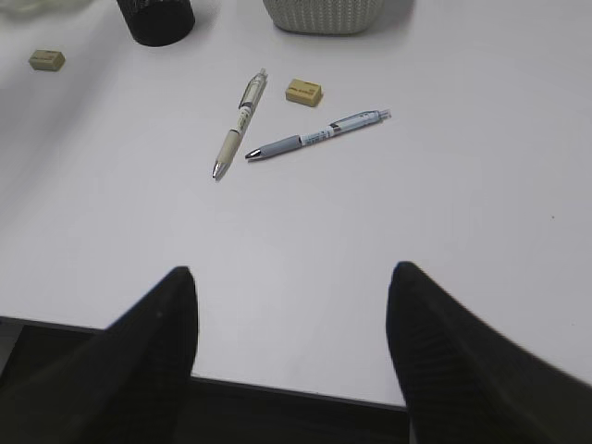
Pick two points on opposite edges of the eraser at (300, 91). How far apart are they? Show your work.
True size: about 3.5 cm
Opposite edges: (288, 88), (322, 97)
Apparent size = sqrt((322 - 288)^2 + (97 - 88)^2) = 35 px
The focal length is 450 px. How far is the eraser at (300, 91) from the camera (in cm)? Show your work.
Depth = focal length * true size / apparent size = 450 * 3.5 / 35 = 45.0 cm
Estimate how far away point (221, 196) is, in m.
0.40
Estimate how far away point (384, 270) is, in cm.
34.9
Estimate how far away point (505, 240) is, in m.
0.35
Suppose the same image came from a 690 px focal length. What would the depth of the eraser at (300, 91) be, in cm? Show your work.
Depth = focal length * true size / apparent size = 690 * 3.5 / 35 = 69.0 cm
